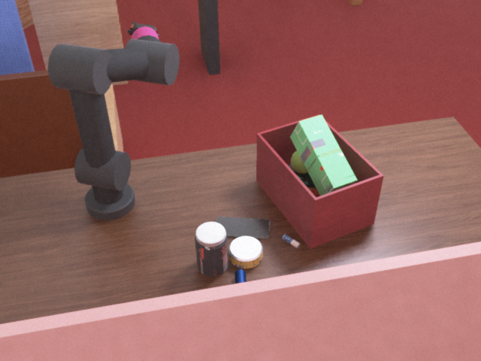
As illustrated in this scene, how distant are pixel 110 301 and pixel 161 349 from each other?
1.993ft

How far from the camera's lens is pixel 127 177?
1551mm

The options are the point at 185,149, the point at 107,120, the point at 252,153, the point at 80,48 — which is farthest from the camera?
the point at 185,149

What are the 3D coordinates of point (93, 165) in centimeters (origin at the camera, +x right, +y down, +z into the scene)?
(-37.5, -3.9, 147.1)

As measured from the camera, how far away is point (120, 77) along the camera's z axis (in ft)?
4.494

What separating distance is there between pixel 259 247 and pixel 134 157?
168.9cm

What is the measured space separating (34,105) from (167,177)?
3.671 ft

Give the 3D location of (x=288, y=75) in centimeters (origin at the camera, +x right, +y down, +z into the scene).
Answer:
(29.8, -65.5, 359.8)

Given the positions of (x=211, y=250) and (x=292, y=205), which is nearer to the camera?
(x=211, y=250)

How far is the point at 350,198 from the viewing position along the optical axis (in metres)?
1.426

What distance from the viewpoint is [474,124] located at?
3.184 metres

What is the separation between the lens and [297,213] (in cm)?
148.1

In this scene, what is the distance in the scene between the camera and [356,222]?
1.502 metres

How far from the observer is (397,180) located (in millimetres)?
1676

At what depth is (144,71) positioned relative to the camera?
1.404 metres

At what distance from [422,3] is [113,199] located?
11.804 ft

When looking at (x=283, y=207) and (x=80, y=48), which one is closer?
(x=80, y=48)

